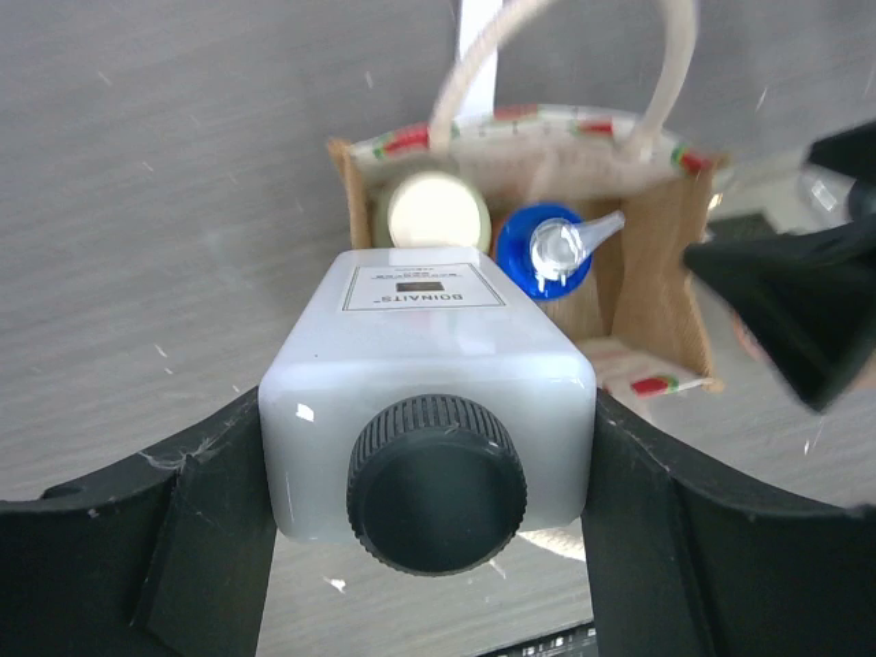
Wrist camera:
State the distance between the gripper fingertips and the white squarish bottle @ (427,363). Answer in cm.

approx. 4.0 cm

